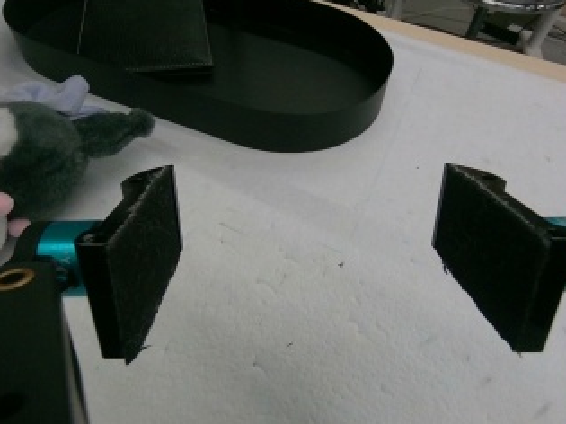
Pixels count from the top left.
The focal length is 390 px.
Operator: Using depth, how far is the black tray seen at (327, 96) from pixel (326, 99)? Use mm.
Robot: 5 mm
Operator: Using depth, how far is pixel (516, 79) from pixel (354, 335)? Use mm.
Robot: 281 mm
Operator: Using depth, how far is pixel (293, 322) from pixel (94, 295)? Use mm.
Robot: 114 mm
